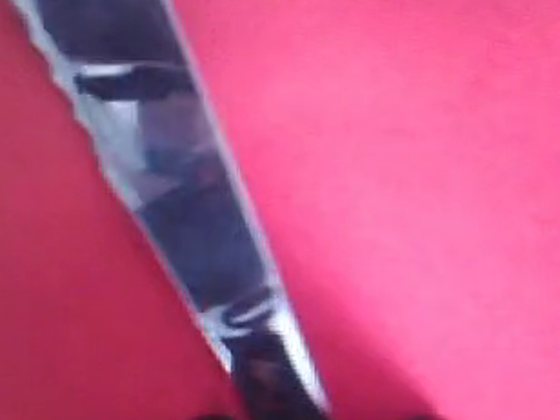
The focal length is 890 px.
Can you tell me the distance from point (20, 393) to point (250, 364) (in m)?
0.027

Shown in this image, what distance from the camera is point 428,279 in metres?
0.104

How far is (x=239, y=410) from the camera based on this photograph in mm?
109

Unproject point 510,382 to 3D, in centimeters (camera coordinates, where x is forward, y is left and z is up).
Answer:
(10.8, -2.8, -2.1)

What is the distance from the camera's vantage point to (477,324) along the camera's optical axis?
106 millimetres

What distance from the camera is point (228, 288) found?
0.342 ft

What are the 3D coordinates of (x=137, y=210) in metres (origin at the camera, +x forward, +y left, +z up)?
(0.102, 0.016, 0.000)

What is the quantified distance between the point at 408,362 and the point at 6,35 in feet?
0.192

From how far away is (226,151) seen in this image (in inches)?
3.94

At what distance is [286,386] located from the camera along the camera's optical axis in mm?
108

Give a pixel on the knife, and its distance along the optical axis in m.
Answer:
(148, 160), 0.100 m

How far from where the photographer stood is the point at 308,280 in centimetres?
10.4

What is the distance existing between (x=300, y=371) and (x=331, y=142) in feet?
0.093

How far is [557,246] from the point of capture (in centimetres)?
10.3

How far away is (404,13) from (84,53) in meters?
0.034
